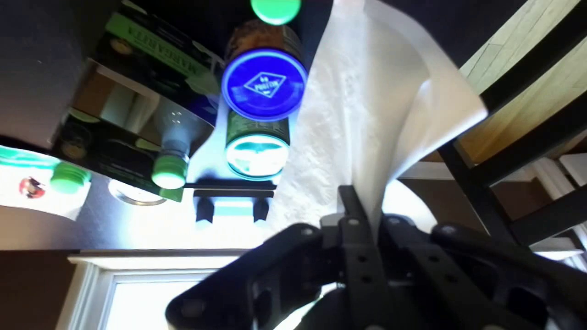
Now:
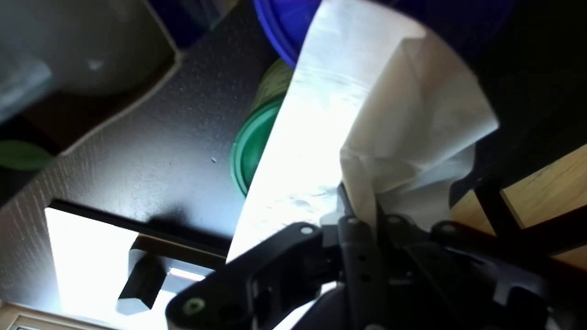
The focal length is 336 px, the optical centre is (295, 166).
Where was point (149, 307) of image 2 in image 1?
[211, 222]
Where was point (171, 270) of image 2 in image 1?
[217, 204]
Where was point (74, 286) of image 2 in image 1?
[164, 228]
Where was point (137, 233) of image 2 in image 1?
[194, 189]
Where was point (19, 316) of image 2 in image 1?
[114, 276]
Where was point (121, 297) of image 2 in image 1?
[197, 220]
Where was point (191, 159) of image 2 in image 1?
[210, 144]
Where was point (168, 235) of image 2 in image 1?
[210, 185]
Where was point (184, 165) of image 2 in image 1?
[208, 148]
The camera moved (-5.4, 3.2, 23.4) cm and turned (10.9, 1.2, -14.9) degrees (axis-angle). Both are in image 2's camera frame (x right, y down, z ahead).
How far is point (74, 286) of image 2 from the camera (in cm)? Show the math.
In image 1: (164, 228)
Lens distortion: small
With the camera's turn undone = (164, 228) rotated by (-10.9, -1.2, 14.9) degrees = (129, 258)
Shift in x = 129 - 74 = 55 px
Pixels from centre = 129 - 295 = -166 px
Depth = (focal length * move right - pixels from centre * move ahead) / shift = (336 * (-5.4) - (-166) * 23.4) / 55 = (-1814.4 - (-3884.4)) / 55 = 2070 / 55 = 37.6 cm
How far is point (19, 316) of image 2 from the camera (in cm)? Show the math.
In image 1: (114, 276)
Lens distortion: small
With the camera's turn undone = (114, 276) rotated by (-10.9, -1.2, 14.9) degrees = (59, 296)
Shift in x = 59 - 19 = 40 px
Pixels from centre = 59 - 295 = -236 px
Depth = (focal length * move right - pixels from centre * move ahead) / shift = (336 * (-5.4) - (-236) * 23.4) / 40 = (-1814.4 - (-5522.4)) / 40 = 3708 / 40 = 92.7 cm
